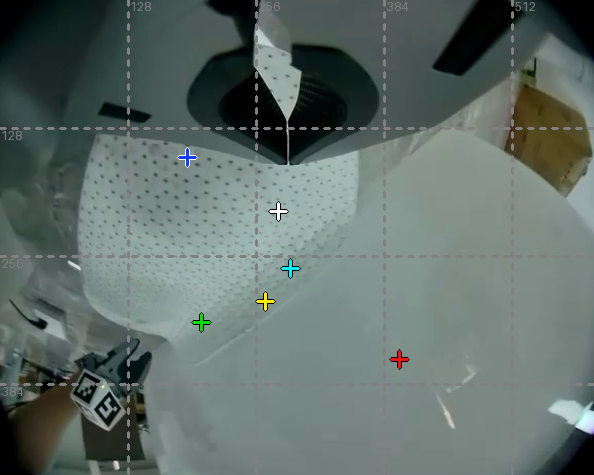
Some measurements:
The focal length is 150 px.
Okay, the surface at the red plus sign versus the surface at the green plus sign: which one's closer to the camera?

The surface at the red plus sign

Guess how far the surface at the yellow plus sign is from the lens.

Around 26.8 centimeters

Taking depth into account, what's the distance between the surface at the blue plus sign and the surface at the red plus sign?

Around 32.6 centimeters

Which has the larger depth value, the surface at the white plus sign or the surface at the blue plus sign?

The surface at the white plus sign

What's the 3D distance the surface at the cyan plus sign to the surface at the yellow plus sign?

Around 7.5 centimeters

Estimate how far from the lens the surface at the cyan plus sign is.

Around 27.8 centimeters

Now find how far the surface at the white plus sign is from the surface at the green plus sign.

Around 35.1 centimeters

